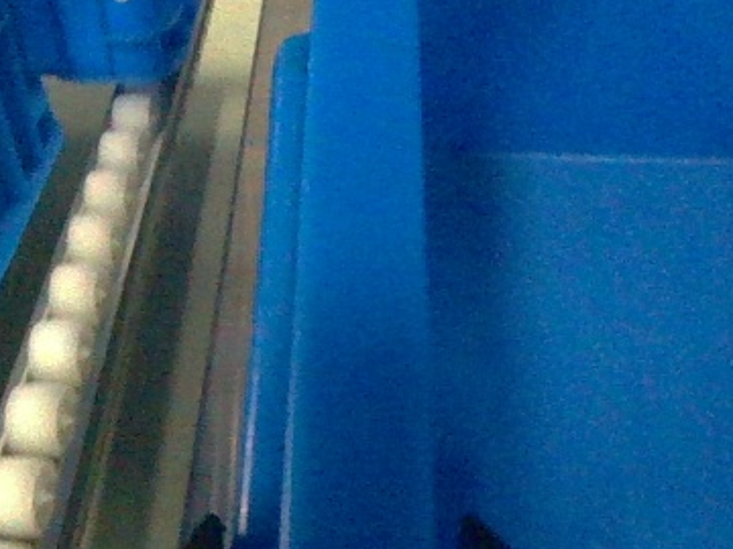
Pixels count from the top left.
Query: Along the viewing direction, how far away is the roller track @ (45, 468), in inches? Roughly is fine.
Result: 12 inches.
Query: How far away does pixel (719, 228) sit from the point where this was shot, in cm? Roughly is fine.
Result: 30 centimeters, roughly.
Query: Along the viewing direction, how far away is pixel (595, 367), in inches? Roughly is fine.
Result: It's about 10 inches away.
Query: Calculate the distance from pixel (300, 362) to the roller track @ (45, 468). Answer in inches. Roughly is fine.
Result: Estimated: 10 inches.
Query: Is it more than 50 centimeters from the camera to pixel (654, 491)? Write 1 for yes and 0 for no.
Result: 0
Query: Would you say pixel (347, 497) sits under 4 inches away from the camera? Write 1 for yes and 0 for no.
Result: 1
